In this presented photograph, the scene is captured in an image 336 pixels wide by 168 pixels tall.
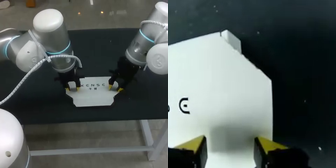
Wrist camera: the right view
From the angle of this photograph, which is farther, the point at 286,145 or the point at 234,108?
the point at 286,145

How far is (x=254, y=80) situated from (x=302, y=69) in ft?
0.179

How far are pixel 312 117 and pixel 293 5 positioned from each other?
0.115 meters

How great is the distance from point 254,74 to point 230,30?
0.068m

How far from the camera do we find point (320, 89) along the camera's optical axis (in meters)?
0.131

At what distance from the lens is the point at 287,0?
130mm

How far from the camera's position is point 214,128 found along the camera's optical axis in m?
0.117

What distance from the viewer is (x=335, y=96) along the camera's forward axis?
0.127m

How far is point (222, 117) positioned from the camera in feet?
0.376

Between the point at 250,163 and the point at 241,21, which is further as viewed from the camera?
the point at 241,21

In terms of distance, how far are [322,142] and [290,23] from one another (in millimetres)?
128

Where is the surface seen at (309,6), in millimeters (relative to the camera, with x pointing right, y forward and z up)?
(63, 125, 79)

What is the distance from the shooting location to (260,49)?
14.1cm

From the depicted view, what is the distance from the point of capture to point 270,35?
138mm

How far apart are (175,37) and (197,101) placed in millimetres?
105

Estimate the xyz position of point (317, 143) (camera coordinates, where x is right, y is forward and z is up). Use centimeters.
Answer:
(7.3, 13.5, -6.4)

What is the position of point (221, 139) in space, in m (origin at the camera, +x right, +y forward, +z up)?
(-0.025, 0.117, -0.049)

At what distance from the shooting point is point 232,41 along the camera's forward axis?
4.68 inches

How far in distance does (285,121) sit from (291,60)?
6.1 cm

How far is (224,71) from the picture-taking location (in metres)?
0.111
